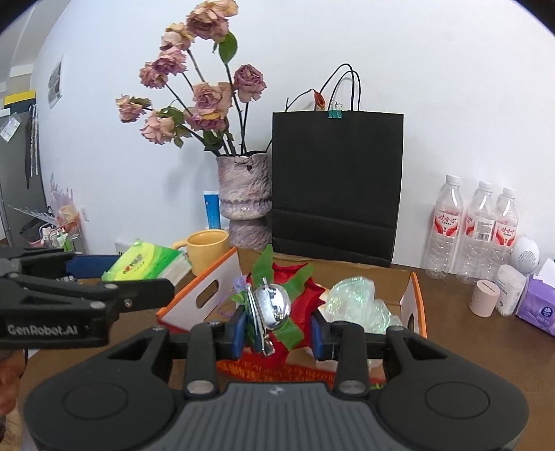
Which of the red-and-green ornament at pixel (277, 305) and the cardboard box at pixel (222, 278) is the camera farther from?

the cardboard box

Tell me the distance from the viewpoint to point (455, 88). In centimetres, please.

35.9 centimetres

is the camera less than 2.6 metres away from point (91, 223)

yes

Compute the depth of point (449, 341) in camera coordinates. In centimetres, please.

32.6 centimetres

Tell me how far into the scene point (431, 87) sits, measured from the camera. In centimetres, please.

38.5 centimetres

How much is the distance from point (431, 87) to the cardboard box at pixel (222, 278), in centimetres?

57.6 centimetres

